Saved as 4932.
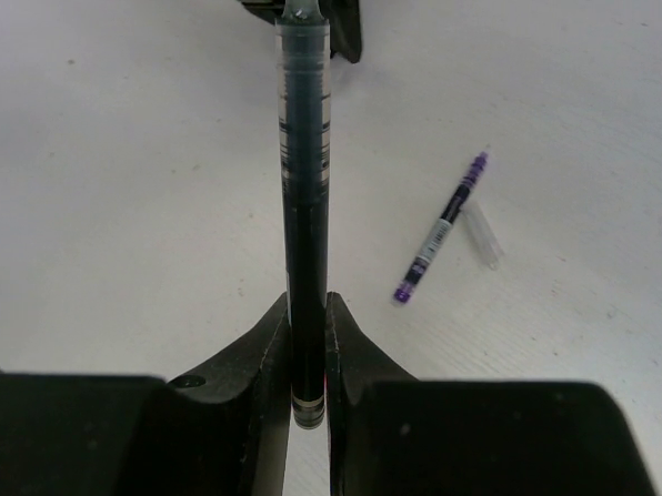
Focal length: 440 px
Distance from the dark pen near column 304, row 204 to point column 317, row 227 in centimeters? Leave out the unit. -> 0.6
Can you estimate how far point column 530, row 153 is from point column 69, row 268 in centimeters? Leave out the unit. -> 34.4
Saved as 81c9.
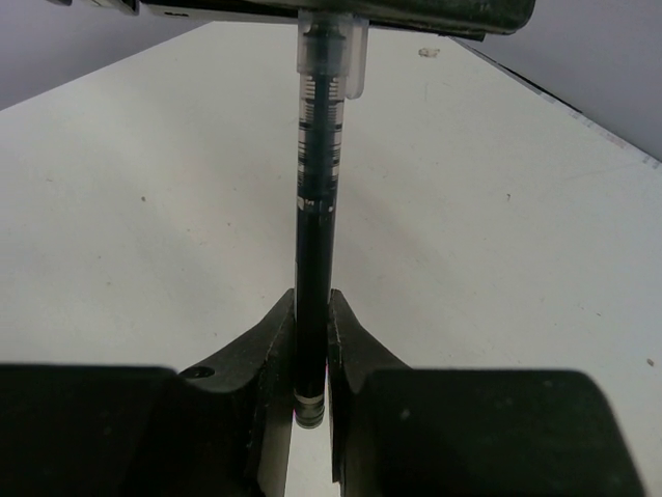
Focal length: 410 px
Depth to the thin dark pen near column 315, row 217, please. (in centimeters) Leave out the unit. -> 9.4
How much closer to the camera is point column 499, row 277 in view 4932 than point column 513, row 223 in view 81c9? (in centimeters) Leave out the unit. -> 17.2
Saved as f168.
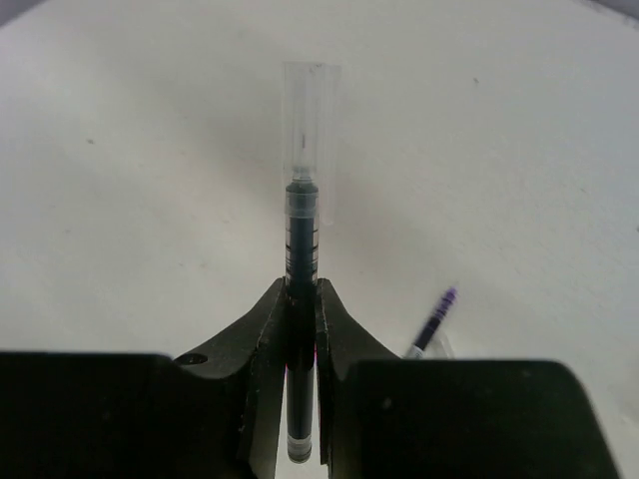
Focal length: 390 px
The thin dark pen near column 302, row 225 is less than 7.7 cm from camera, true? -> No
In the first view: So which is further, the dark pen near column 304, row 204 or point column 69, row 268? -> point column 69, row 268
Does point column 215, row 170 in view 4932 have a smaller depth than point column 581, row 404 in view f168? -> No
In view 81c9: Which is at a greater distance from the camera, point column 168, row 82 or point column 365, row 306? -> point column 168, row 82
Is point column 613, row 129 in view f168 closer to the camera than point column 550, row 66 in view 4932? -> No
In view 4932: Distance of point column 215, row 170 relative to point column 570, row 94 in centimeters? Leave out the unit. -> 26.3
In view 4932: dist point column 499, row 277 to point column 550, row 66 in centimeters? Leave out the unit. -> 16.5
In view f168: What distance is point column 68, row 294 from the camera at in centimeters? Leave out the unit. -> 34.2
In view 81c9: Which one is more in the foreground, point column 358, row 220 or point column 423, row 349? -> point column 423, row 349
